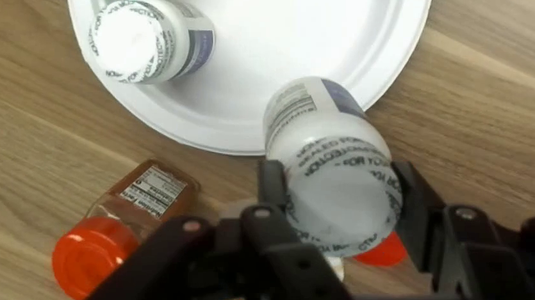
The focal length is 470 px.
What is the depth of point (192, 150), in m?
0.32
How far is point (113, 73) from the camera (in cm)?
23.0
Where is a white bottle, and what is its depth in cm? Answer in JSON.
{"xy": [330, 148], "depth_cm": 15.1}
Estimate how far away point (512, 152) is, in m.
0.29
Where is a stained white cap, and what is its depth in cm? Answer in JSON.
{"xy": [131, 32], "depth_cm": 22.3}
